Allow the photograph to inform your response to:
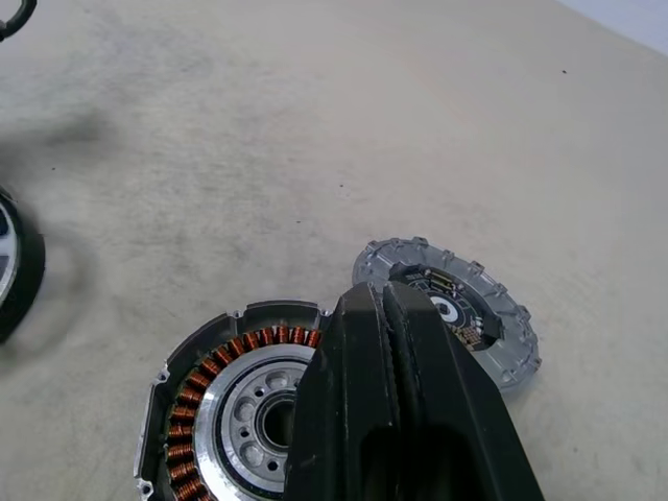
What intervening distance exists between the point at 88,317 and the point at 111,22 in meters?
0.278

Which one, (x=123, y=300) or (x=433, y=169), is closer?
(x=123, y=300)

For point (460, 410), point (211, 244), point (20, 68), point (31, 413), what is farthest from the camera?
point (20, 68)

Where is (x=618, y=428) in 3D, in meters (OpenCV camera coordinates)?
(0.126, 0.077, 0.178)

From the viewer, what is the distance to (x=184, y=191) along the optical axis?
232 millimetres

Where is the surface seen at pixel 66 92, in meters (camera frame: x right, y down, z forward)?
(-0.174, -0.106, 0.270)

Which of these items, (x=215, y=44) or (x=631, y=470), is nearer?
(x=631, y=470)

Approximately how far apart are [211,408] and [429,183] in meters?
0.196

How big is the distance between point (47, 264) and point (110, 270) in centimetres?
2.8

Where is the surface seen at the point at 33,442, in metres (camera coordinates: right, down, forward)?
(-0.102, 0.066, 0.141)

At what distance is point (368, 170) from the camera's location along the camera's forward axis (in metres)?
0.269

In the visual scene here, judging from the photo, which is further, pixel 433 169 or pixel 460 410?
pixel 433 169

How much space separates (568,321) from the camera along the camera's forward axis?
211 mm

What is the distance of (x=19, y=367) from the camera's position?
15.6cm

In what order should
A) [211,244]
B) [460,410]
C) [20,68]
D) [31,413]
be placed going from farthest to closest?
[20,68] → [211,244] → [31,413] → [460,410]

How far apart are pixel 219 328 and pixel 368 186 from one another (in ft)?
0.465

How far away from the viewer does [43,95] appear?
0.264m

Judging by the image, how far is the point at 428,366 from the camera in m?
0.064

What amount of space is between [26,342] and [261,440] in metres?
0.107

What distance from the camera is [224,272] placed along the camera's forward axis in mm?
200

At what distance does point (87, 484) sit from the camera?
136mm

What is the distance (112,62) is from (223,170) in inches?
5.61

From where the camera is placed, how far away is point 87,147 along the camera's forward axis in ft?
0.791
